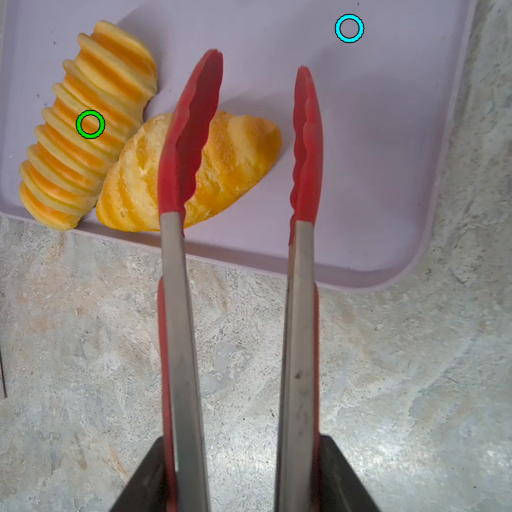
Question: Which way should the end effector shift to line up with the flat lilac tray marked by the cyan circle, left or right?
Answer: right

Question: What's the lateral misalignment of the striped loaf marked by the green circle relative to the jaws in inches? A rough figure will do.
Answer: 4 inches to the left

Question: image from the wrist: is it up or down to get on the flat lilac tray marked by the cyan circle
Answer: up

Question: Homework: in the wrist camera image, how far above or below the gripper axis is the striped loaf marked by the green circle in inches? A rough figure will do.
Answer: 3 inches up

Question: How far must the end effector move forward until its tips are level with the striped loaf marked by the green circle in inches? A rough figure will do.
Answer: 7 inches

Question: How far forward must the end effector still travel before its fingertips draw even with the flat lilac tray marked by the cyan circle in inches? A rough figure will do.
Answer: 6 inches

